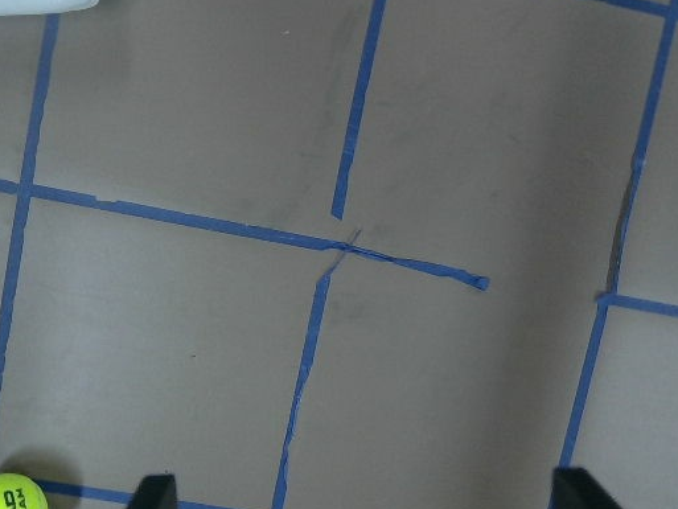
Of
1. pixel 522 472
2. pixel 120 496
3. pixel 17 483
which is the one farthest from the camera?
pixel 522 472

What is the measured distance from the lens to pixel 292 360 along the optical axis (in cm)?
50.5

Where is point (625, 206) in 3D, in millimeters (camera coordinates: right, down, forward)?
(239, -40, 522)

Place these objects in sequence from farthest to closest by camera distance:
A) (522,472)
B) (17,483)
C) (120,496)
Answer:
(522,472), (120,496), (17,483)

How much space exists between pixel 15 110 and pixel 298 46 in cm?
22.5

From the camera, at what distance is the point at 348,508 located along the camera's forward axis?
52.2 cm

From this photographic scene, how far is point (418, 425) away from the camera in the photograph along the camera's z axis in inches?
20.51

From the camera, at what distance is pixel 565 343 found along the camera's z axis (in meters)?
0.527

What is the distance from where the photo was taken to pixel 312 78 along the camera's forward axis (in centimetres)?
48.6

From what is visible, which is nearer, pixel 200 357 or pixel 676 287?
pixel 200 357

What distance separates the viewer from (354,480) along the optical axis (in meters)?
0.520

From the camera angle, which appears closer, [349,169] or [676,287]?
[349,169]

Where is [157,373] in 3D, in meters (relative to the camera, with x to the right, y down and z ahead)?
(-0.148, 0.097, 0.495)

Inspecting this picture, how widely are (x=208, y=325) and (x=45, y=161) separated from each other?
18.1 cm

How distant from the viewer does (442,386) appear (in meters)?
0.520

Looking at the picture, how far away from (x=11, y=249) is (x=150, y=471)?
0.213m

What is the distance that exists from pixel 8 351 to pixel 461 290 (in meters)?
0.372

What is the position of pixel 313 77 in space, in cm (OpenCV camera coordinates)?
(-2.0, -14.0, 48.6)

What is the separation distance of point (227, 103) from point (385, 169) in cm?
13.5

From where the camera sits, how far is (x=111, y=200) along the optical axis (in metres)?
0.479

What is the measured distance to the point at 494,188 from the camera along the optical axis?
50.9 centimetres

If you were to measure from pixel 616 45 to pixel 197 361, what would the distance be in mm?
427

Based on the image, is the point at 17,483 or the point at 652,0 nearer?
the point at 17,483
